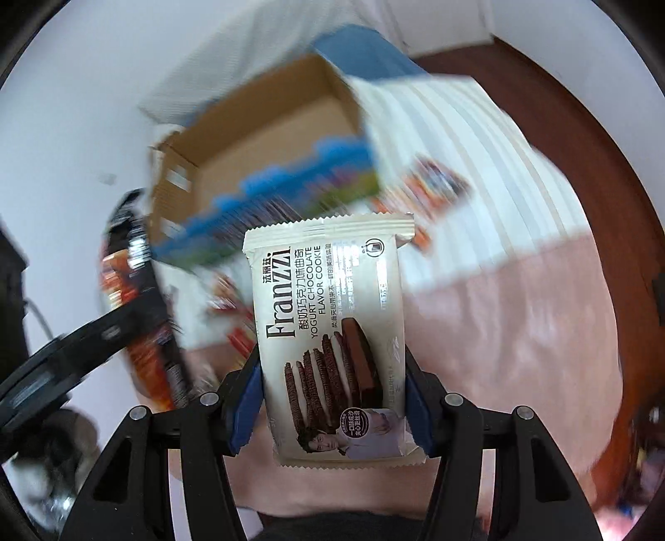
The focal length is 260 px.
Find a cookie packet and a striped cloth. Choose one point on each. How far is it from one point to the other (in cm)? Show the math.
Cookie packet: at (326, 288), depth ≈ 9.9 cm
Striped cloth: at (523, 205), depth ≈ 27.7 cm
Difference in the image plane ≈ 29.1 cm
Depth difference = 27.7 - 9.9 = 17.8 cm
Total distance = √(difference in the image plane² + depth difference²) = √(29.1² + 17.8²) = 34.1 cm
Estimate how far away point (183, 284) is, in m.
0.474
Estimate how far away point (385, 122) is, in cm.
33.9
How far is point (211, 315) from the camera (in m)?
0.433
